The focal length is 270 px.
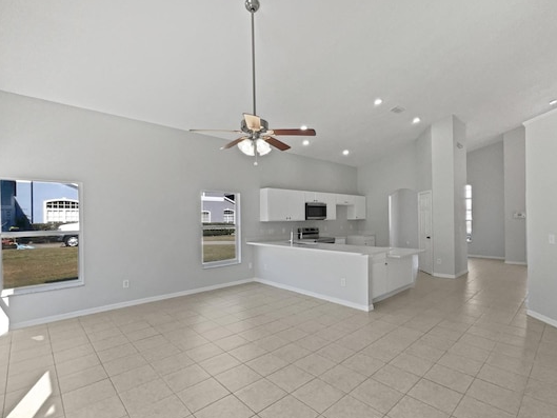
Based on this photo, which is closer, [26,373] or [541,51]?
[26,373]

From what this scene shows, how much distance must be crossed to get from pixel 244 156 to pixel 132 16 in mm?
3334

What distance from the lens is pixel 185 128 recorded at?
16.7 ft

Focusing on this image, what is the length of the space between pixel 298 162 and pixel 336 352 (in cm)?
498

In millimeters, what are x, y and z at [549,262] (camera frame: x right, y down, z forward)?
(3415, 680, 3174)

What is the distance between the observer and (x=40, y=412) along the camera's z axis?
2031 mm

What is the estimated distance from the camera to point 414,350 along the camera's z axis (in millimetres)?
2665

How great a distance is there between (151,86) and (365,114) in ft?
12.0

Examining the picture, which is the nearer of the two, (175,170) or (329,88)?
(329,88)

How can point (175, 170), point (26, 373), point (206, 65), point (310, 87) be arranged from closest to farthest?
point (26, 373) < point (206, 65) < point (310, 87) < point (175, 170)

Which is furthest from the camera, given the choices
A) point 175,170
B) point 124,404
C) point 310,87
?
point 175,170

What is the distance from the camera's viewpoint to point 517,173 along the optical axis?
290 inches

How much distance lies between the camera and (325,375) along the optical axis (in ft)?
7.54

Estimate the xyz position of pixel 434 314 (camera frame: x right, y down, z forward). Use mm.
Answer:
(2226, 1503, 3663)

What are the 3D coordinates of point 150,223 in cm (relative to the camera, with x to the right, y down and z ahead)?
(-211, 26, 472)

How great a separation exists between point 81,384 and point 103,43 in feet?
10.6

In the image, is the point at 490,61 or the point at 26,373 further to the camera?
the point at 490,61

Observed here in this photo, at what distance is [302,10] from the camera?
2.74 metres

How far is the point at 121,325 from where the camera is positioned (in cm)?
366

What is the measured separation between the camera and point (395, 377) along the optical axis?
7.24 ft

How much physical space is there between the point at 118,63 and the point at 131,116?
4.38 feet

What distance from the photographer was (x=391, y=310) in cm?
389

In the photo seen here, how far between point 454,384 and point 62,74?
5.12 meters
